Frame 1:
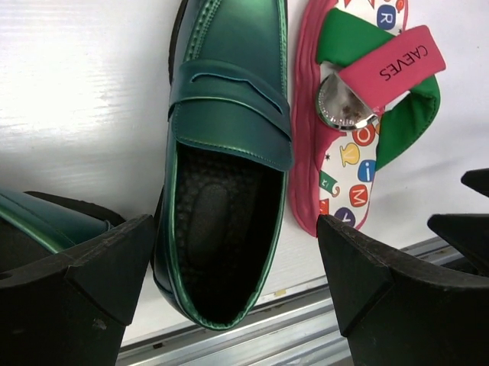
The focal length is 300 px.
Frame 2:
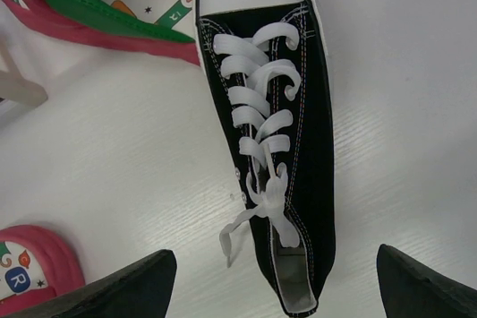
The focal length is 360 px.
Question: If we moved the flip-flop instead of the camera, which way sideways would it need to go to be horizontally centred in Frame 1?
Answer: Left

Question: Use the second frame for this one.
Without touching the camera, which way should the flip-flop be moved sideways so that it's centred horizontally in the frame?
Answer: Right

